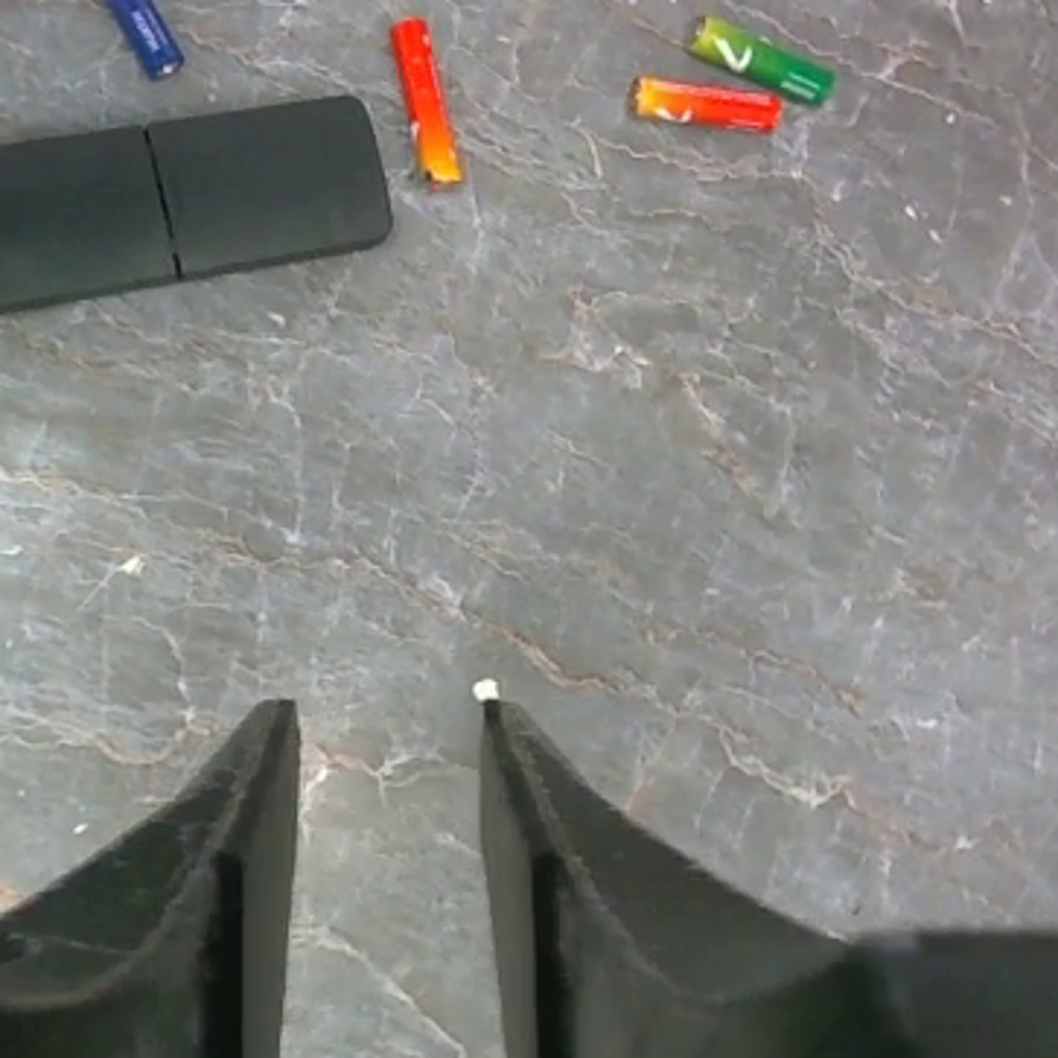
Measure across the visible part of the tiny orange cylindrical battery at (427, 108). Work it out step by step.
Physical size ≈ 4.4 cm
Edges: (407, 18), (444, 183)
Size in the image = √((444 − 407)² + (183 − 18)²) = 169 px
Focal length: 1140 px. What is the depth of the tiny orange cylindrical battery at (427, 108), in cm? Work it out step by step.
Depth = focal length × physical size ÷ size in the image = 1140 × 4.4 ÷ 169 = 29.7 cm
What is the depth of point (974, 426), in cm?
34.3
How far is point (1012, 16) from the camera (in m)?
0.348
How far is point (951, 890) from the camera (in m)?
0.339
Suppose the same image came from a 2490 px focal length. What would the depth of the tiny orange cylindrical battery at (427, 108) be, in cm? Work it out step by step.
Depth = focal length × physical size ÷ size in the image = 2490 × 4.4 ÷ 169 = 64.8 cm
